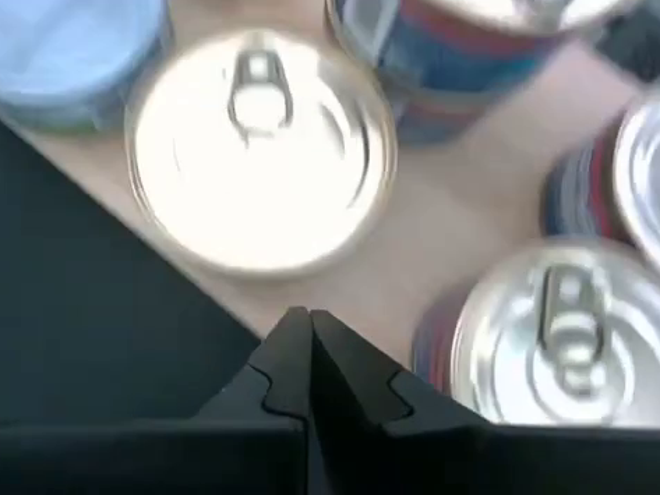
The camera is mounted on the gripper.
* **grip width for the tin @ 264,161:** 8.6 centimeters
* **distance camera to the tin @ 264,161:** 14.2 centimeters
